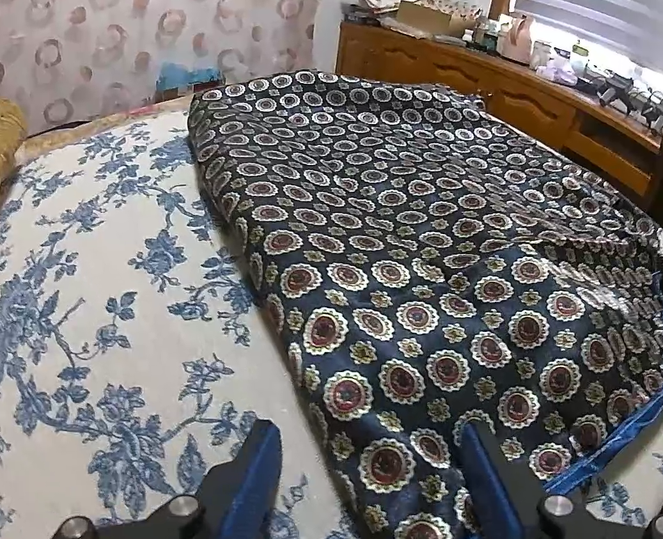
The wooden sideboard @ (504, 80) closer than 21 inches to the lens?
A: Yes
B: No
B
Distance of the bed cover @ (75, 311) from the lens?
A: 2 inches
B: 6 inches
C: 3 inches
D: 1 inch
B
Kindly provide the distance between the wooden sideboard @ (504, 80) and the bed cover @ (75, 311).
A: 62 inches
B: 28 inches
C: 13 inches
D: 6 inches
A
